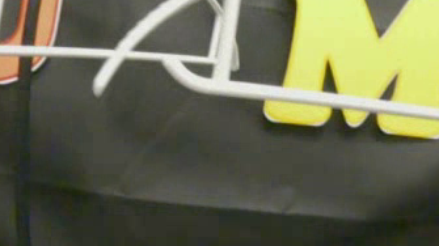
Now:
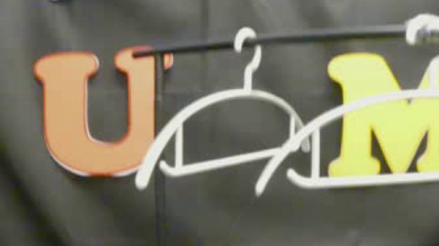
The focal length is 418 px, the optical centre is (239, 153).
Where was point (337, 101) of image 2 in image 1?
[287, 22]
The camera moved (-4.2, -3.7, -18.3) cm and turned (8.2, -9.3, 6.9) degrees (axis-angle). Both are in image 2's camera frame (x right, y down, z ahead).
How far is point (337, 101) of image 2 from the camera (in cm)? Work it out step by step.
In image 1: (287, 22)
Lens distortion: too large to triangulate
Estimated depth ≈ 80.8 cm
